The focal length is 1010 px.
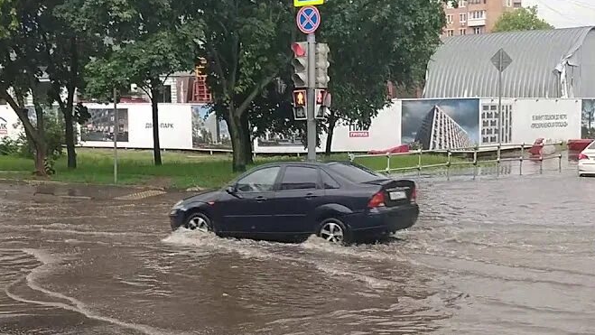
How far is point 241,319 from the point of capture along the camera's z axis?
1150 centimetres

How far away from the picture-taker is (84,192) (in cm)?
2973

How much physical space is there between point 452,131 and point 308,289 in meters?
33.1

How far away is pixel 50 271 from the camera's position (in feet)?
50.5

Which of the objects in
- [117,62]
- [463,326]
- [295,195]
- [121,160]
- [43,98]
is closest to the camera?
[463,326]

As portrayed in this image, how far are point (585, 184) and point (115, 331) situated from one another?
21.8 meters

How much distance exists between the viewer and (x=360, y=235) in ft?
55.2

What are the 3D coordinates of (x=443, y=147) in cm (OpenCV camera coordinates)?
(655, -88, 4555)

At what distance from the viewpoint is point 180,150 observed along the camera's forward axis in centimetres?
5074

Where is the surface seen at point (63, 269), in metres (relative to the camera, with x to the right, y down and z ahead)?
(-3.65, 1.59, 15.55)

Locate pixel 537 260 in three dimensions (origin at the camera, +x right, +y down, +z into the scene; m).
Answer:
(3.66, 1.42, 15.49)

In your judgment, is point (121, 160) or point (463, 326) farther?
point (121, 160)

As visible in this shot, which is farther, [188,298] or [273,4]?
[273,4]

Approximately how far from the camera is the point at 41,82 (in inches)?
1404

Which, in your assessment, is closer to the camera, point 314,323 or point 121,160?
point 314,323

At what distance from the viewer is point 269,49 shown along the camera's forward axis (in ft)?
106

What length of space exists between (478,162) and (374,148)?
6403 millimetres

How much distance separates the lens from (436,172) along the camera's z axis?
35.7m

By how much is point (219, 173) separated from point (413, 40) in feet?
25.6

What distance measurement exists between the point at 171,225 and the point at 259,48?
13360mm

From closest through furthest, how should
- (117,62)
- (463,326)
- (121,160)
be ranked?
(463,326) → (117,62) → (121,160)

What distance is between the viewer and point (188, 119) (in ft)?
166

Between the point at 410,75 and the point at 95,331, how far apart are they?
26.7m
